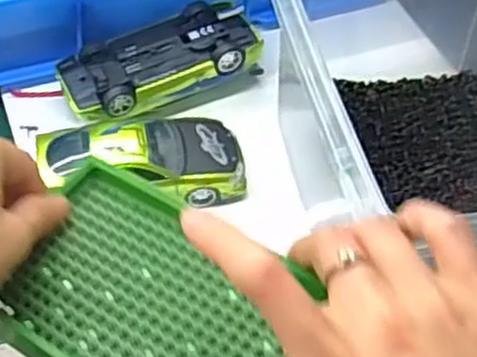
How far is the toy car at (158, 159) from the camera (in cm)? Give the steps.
Endpoints: (36, 161), (244, 161)
True size: about 12.3 cm
Apparent size = 244 - 36 = 208 px
Focal length: about 750 px
Depth = focal length * true size / apparent size = 750 * 12.3 / 208 = 44.4 cm
